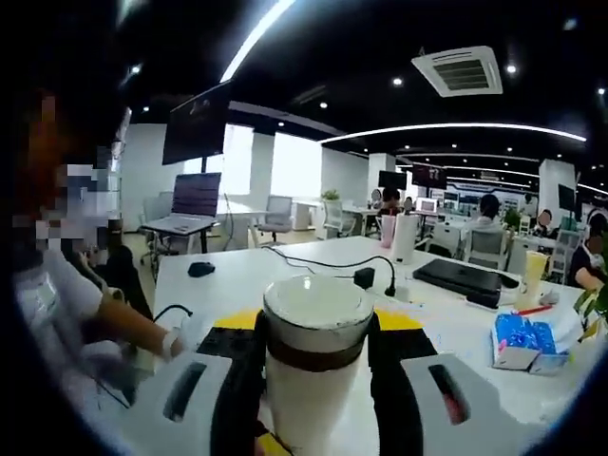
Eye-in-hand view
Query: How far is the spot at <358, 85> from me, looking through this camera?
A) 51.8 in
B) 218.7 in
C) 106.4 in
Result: C)
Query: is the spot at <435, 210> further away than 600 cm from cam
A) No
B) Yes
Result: A)
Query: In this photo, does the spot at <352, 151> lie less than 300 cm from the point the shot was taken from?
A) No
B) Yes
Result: A)
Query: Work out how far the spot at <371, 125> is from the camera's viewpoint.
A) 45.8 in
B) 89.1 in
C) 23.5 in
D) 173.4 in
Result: D)
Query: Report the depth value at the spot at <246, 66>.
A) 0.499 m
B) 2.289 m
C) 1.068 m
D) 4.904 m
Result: B)
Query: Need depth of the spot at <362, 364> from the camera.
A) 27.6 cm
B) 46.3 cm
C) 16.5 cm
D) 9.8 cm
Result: A)
